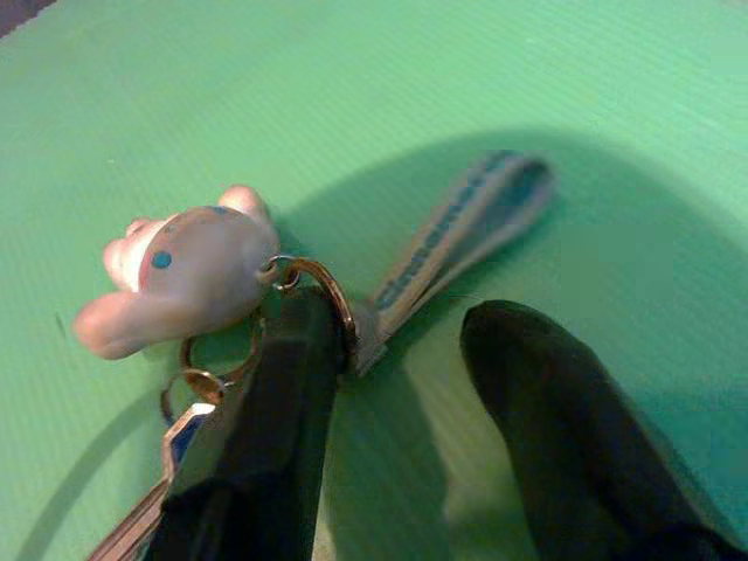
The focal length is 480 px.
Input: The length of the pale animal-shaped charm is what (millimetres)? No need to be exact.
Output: 43 millimetres
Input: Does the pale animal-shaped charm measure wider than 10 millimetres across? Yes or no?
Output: Yes
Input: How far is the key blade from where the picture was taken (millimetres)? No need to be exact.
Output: 101 millimetres
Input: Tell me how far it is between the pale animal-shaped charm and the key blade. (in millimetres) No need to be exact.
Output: 53 millimetres
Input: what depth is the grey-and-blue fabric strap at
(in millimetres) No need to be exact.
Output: 105 millimetres
